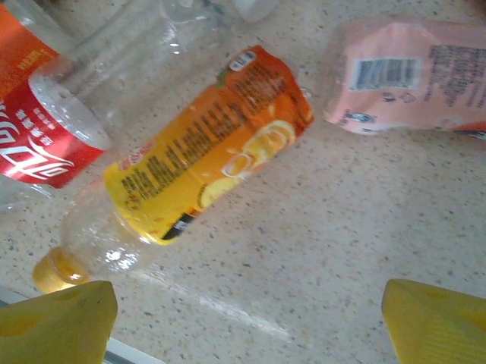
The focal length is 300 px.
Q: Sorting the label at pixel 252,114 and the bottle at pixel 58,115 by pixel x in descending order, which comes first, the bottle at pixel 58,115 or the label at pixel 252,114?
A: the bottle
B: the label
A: B: the label
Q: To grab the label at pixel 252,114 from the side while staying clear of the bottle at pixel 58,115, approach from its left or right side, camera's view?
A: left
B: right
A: B: right
